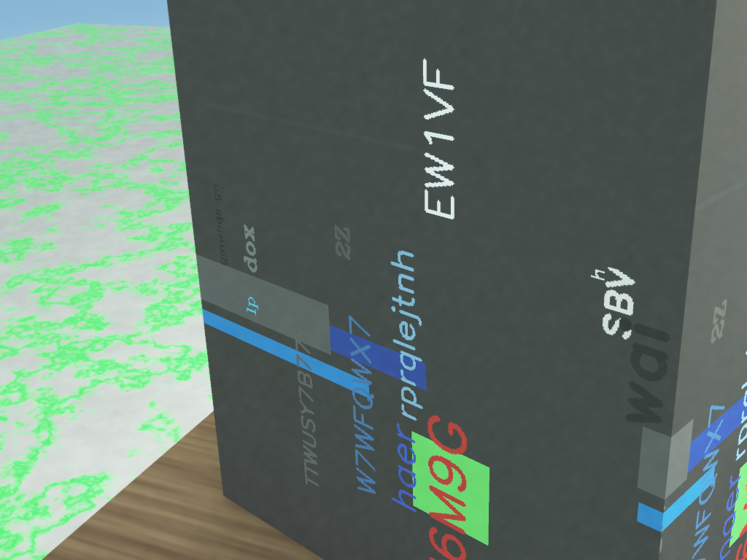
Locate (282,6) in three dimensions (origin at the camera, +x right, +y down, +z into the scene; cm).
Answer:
(-2.3, -7.0, 24.5)

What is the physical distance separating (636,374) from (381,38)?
0.096 m

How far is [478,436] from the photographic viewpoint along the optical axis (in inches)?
9.58

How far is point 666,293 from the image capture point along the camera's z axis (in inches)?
7.57

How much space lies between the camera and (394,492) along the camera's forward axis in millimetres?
275

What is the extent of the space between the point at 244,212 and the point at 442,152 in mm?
83

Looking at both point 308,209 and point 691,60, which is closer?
point 691,60

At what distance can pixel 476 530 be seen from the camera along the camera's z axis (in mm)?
255

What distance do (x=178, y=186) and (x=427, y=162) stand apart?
2.627 meters

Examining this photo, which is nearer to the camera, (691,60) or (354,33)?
(691,60)

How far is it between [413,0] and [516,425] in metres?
0.103

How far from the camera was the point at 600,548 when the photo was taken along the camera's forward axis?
0.741 ft

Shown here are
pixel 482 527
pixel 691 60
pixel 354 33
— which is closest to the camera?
pixel 691 60

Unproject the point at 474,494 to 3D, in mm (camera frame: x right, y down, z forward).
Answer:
(27, 56, 251)

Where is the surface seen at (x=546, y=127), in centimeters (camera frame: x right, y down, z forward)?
(3.6, -3.2, 20.0)

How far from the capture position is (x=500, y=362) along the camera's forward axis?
23.0cm

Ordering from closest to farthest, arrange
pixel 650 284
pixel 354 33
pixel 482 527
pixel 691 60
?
pixel 691 60
pixel 650 284
pixel 354 33
pixel 482 527

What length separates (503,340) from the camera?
22.7 cm

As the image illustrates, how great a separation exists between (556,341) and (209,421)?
0.216m

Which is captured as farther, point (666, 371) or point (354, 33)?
point (354, 33)

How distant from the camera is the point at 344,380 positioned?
0.903 feet

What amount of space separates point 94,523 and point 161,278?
6.053 feet

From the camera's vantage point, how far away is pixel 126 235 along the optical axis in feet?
7.885
